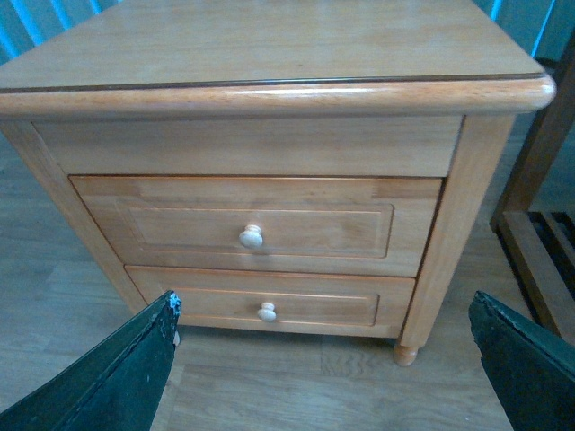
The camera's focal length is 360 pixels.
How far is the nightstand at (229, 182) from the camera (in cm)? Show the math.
True size ≈ 44.3 cm
Edges: (40, 182), (489, 182)
Apparent size = 489 - 40 = 449 px
Depth = focal length × true size / apparent size = 360 × 44.3 / 449 = 35.5 cm
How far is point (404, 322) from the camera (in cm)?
50.2
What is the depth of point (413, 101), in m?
0.256
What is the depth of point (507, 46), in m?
0.287
